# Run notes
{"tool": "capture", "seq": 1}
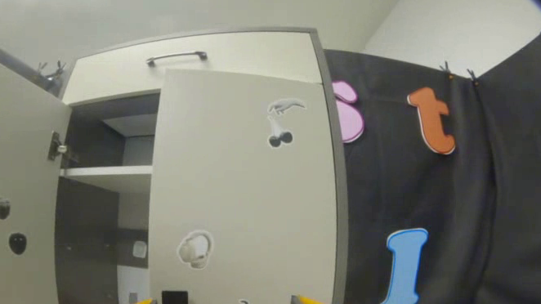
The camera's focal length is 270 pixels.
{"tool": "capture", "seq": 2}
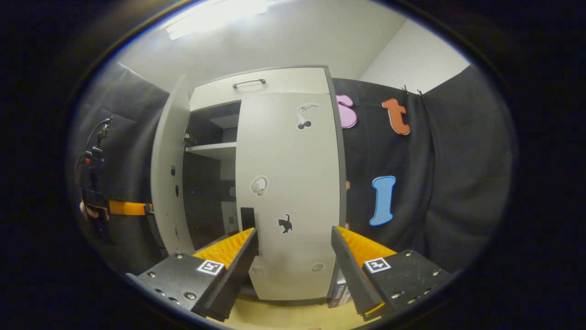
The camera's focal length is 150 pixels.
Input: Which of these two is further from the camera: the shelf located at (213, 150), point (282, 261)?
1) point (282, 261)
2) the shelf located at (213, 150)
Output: 2
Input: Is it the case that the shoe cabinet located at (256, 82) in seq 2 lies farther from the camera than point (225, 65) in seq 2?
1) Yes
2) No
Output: 2
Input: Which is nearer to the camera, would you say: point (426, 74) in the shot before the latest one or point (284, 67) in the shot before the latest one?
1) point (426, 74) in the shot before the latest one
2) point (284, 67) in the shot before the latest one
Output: 2
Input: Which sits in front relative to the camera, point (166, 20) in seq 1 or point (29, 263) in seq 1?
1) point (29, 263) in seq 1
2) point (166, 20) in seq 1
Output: 1
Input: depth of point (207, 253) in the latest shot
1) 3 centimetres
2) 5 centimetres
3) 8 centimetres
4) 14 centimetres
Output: 3
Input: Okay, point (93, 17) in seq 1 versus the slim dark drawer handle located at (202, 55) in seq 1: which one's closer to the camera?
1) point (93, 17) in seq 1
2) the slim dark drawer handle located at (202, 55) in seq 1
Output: 2
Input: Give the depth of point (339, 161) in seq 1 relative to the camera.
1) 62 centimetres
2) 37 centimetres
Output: 2
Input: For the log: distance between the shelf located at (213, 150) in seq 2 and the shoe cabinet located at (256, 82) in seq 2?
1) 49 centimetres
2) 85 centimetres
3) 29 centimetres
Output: 3
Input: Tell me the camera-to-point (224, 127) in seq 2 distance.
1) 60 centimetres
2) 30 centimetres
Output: 1
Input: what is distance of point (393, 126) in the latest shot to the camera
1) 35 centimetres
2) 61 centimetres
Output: 2
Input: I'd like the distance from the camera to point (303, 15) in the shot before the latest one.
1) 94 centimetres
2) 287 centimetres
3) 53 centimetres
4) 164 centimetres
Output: 4
